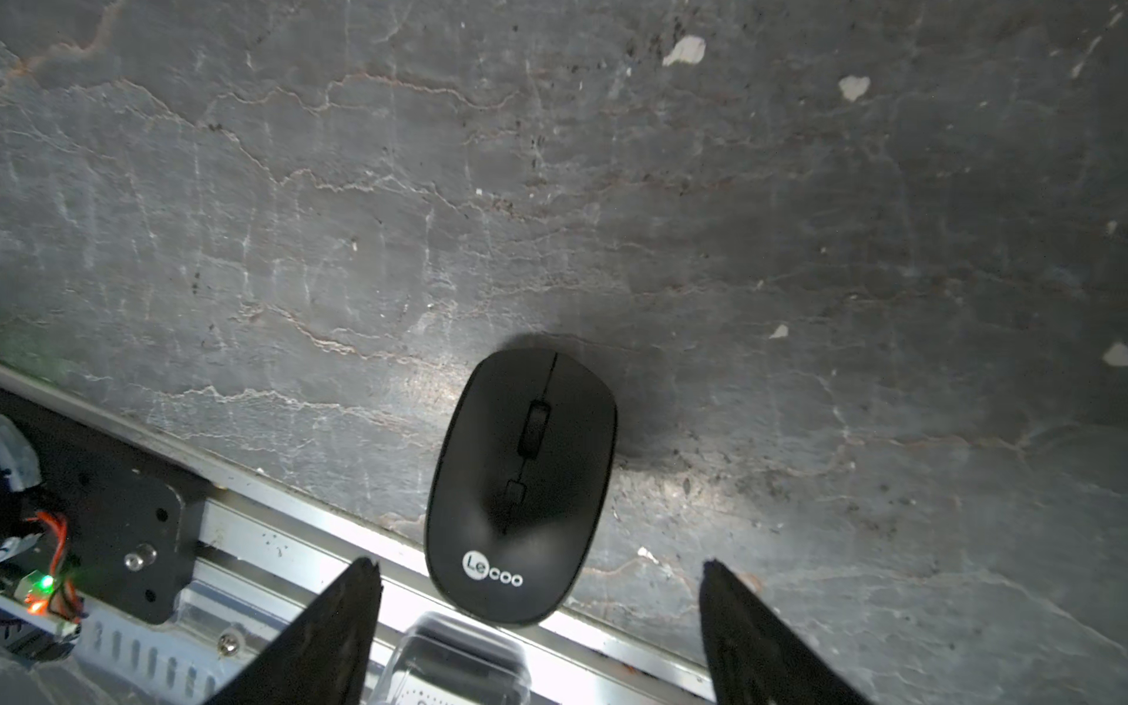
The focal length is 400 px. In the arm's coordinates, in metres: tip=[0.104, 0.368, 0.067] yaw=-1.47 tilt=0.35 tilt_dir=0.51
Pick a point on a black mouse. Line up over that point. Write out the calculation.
Black mouse: pixel (521, 485)
Going straight down, the gripper lands at: (560, 507)
Offset right in the image: about -0.012 m
Offset up in the image: about 0.006 m
Image right, in the arm's axes = (cos(yaw), sin(yaw)) = (cos(-1.47), sin(-1.47)) = (0.101, -0.995)
Image up, in the arm's axes = (-sin(yaw), cos(yaw)) = (0.995, 0.101)
Move = offset right * image right + offset up * image up = -0.012 * (0.101, -0.995) + 0.006 * (0.995, 0.101) = (0.005, 0.013) m
Target = tip + move = (0.104, 0.368) + (0.005, 0.013) = (0.109, 0.381) m
Distance to move = sqrt(0.005^2 + 0.013^2) = 0.014 m
Already lined up (within 0.02 m)? 0.014 < 0.02, so yes
